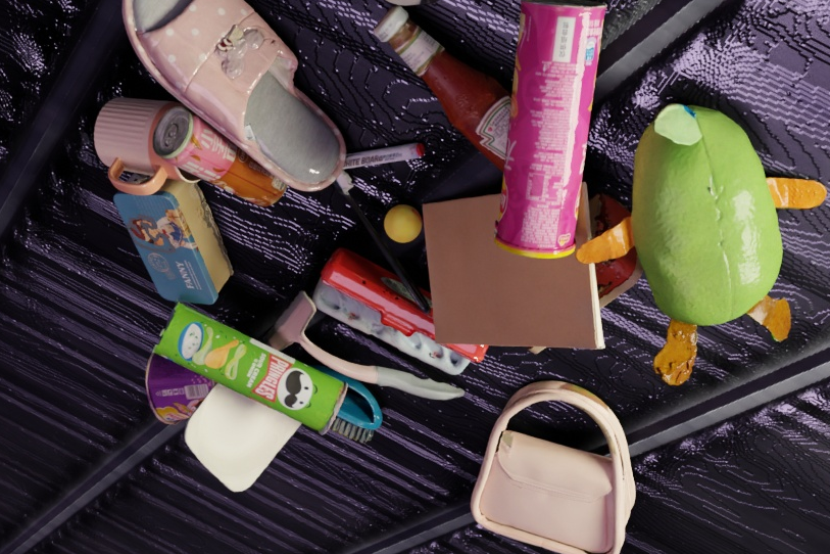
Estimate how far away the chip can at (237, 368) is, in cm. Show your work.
Edge pixels: (164, 329), (336, 412)
Physical size parallel to the image plane ≈ 23.5 cm
Apparent size = sqrt((336 - 164)^2 + (412 - 329)^2) = 191 px
Focal length ≈ 940 px
Depth = focal length * physical size / apparent size = 940 * 23.5 / 191 = 115.7 cm
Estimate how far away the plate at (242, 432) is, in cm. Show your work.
Edge pixels: (286, 415), (227, 488)
Physical size parallel to the image plane ≈ 12.4 cm
Apparent size = sqrt((286 - 227)^2 + (488 - 415)^2) = 94 px
Depth = focal length * physical size / apparent size = 940 * 12.4 / 94 = 124.0 cm
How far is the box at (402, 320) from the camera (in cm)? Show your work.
Edge pixels: (321, 272), (485, 355)
Physical size parallel to the image plane ≈ 20.8 cm
Apparent size = sqrt((485 - 321)^2 + (355 - 272)^2) = 184 px
Depth = focal length * physical size / apparent size = 940 * 20.8 / 184 = 106.3 cm
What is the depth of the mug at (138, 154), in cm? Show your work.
Edge pixels: (98, 114), (189, 114)
Physical size parallel to the image plane ≈ 9.7 cm
Apparent size = 189 - 98 = 91 px
Depth = focal length * physical size / apparent size = 940 * 9.7 / 91 = 100.2 cm
